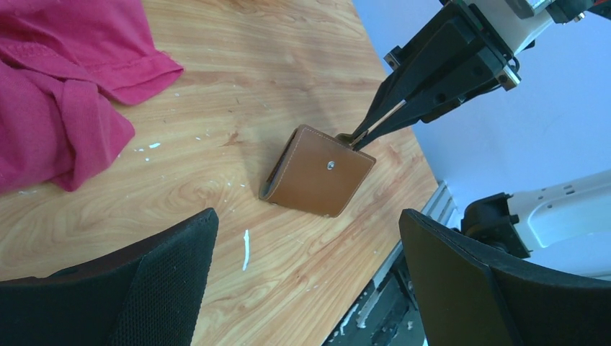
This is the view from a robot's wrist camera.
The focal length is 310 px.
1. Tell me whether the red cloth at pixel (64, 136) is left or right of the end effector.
left
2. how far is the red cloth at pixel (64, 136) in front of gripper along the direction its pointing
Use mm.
30 millimeters
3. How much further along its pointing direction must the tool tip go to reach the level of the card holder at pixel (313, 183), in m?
0.104 meters
